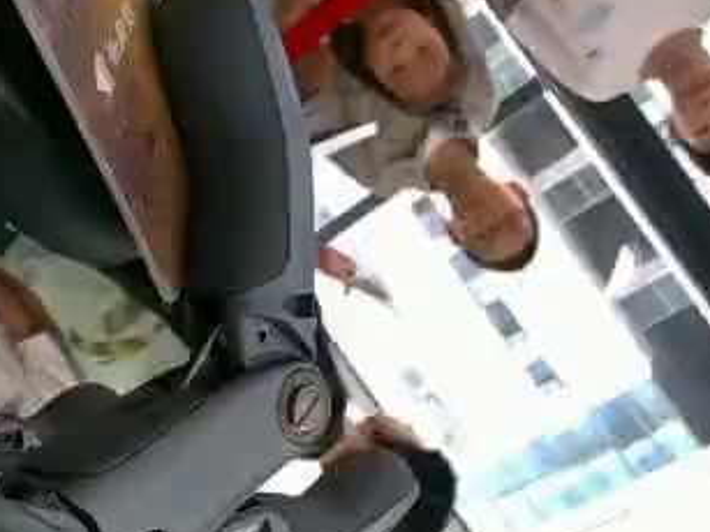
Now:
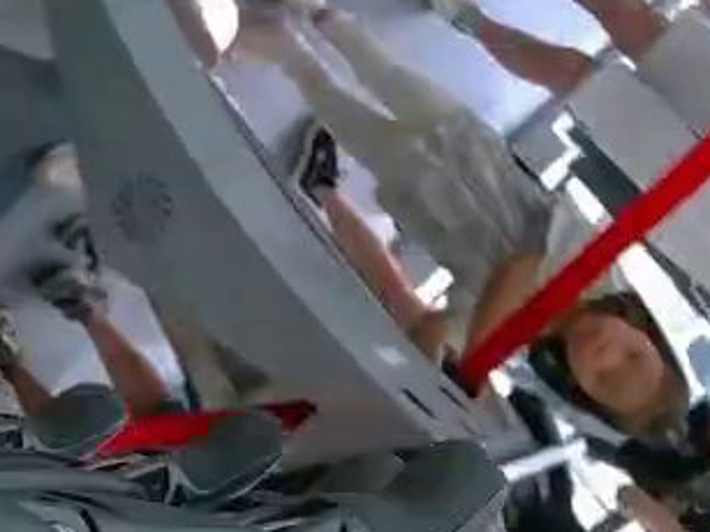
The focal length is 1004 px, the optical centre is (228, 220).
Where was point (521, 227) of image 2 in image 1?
out of view
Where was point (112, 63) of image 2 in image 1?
out of view
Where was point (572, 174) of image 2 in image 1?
out of view
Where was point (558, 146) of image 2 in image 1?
out of view
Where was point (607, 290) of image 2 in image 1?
out of view
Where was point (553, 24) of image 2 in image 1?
out of view
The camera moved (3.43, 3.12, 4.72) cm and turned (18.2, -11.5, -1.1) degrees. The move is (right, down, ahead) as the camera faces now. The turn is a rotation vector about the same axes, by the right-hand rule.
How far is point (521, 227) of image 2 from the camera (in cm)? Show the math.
In image 1: out of view, so can't triangulate
Depth ≈ 167.5 cm
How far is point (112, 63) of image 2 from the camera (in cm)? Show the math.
In image 1: out of view, so can't triangulate
Depth ≈ 141.5 cm
